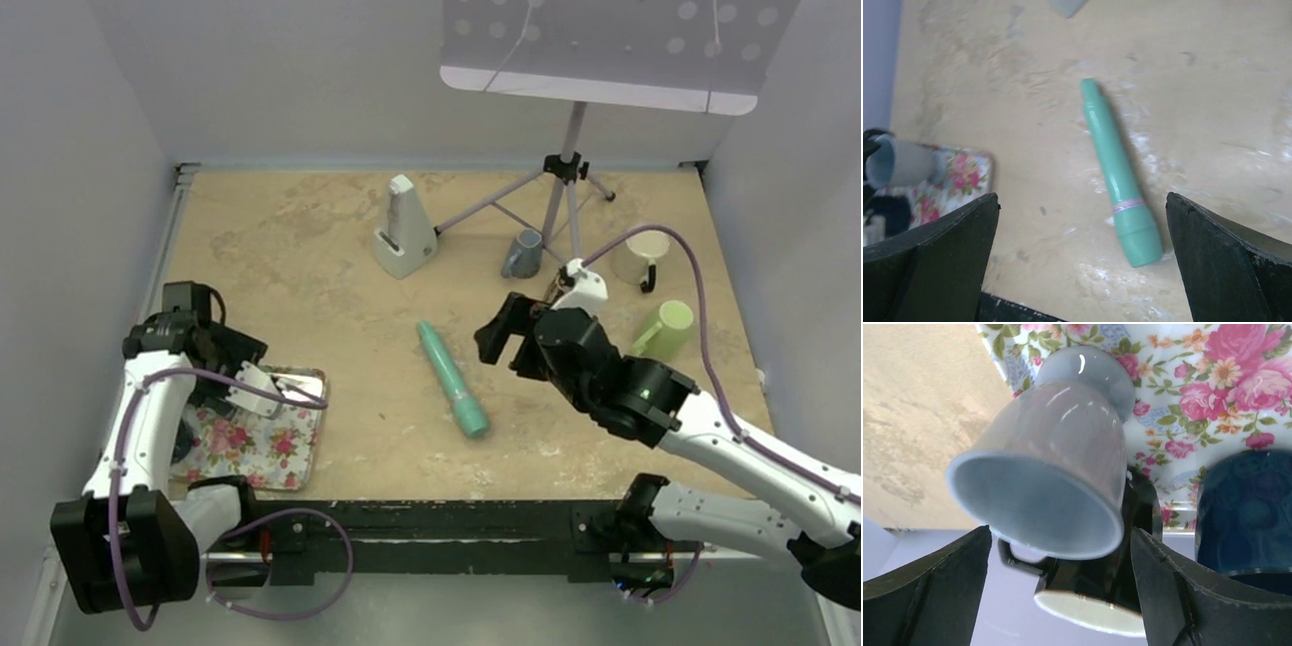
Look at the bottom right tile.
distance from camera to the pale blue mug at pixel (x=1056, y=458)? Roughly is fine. 12 cm
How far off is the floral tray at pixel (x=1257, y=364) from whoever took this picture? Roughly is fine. 15 cm
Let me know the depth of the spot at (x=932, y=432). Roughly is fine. 27 cm
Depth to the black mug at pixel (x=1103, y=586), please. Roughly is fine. 17 cm
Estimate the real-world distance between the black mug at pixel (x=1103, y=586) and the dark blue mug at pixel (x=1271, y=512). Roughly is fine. 10 cm
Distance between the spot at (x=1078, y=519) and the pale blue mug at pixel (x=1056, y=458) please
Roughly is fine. 5 cm
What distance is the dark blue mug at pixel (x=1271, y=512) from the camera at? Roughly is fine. 16 cm
